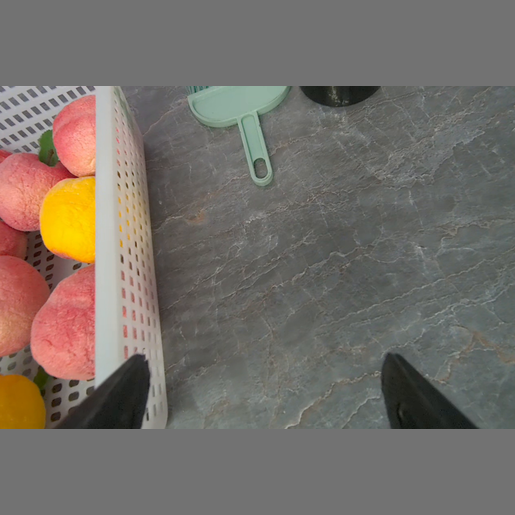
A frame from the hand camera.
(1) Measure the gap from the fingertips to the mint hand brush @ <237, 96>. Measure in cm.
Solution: roughly 27.0 centimetres
